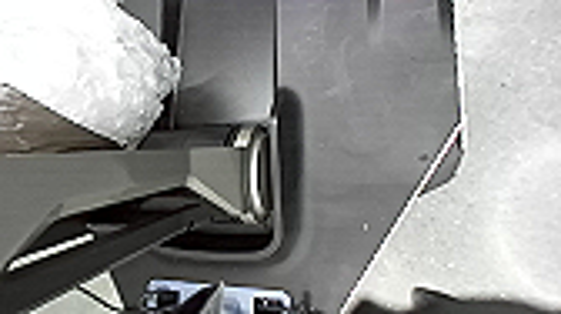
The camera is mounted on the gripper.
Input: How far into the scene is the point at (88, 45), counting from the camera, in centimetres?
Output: About 27.2 cm.
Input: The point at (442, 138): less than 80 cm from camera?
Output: Yes.
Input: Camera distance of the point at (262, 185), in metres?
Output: About 0.329 m.
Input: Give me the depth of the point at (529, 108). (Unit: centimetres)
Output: About 57.8 cm.
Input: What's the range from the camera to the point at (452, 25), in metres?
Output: About 0.363 m.
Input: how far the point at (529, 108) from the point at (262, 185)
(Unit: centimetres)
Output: About 57.0 cm.
